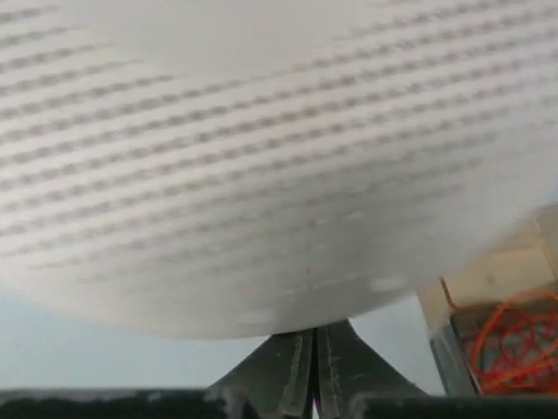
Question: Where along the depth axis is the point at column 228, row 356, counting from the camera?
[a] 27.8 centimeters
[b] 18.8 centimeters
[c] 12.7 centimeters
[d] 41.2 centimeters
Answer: [d]

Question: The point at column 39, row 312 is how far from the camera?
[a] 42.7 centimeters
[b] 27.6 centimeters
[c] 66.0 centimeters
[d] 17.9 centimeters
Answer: [a]

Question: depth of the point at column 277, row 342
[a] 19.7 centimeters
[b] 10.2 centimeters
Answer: [b]

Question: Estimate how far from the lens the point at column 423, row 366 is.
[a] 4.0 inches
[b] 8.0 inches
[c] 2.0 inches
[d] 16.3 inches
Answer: [d]

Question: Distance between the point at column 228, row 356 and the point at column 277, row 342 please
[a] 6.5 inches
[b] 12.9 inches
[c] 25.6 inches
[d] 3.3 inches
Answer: [b]

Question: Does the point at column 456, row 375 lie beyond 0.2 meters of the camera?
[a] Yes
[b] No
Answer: [a]

